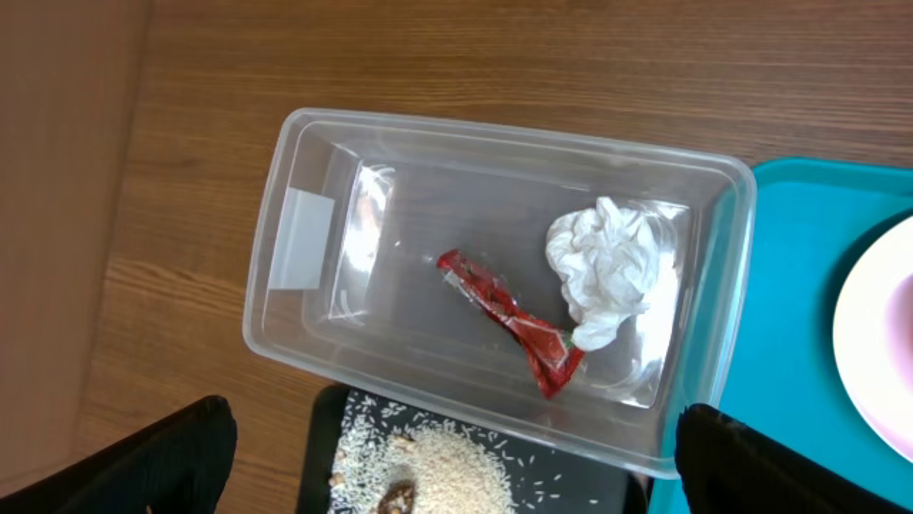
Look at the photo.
The estimated depth of the red wrapper near (552, 356) from the camera is 0.353 metres.
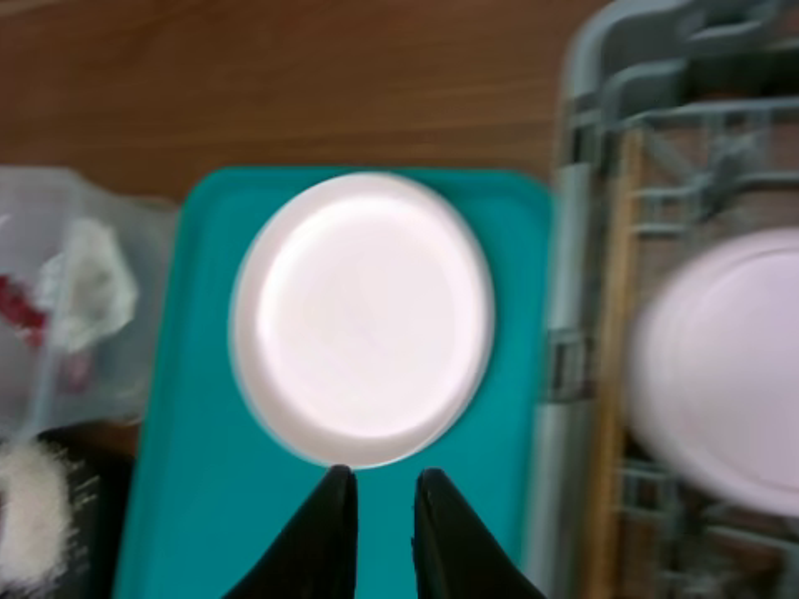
The estimated depth of the grey dish rack near (733, 80) from the camera is 0.249 metres.
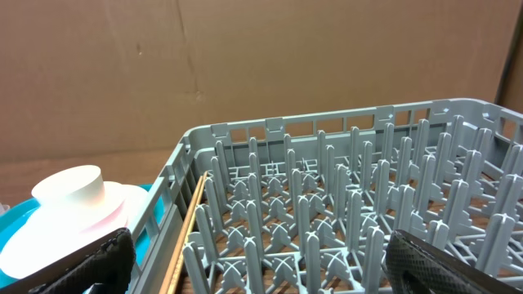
The estimated depth of the thin tan stick near (185, 228) from the camera is 0.338 metres.
